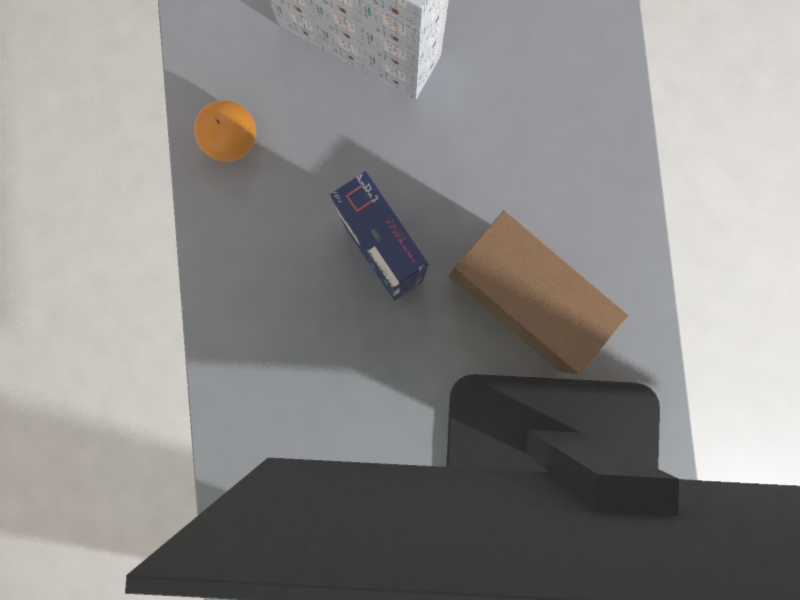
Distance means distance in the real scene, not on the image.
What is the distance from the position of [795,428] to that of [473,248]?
1347mm

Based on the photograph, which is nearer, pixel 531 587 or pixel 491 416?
pixel 531 587

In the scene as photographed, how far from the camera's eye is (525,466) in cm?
76.2

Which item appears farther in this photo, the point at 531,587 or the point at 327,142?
the point at 327,142

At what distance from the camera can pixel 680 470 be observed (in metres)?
0.77

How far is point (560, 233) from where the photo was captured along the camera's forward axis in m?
0.79

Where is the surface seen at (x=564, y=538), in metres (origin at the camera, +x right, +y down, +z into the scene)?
(0.095, 0.137, 0.423)

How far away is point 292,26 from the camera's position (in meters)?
0.78

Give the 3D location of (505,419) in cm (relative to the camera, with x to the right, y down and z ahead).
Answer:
(11.0, 12.4, 76.5)

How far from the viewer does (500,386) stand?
2.518ft

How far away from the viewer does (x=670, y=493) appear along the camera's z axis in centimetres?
49.4

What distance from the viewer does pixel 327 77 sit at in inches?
31.46

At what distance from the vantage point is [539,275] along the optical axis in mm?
697

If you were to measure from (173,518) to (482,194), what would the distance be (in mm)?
1237

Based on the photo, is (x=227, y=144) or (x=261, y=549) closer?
(x=261, y=549)

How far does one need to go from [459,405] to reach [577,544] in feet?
1.17

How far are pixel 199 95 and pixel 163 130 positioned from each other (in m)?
1.01

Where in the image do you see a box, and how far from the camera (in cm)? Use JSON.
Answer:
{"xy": [380, 235], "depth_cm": 61.5}
